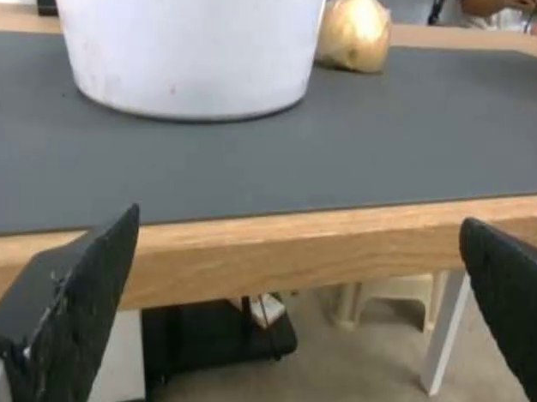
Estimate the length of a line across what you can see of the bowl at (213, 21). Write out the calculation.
True size ≈ 18.9 cm
Endpoints: (60, 21), (321, 21)
Size in pixels = 321 - 60 = 261 px
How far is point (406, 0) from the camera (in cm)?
316.3
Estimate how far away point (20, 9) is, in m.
0.641
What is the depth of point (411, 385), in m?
1.257
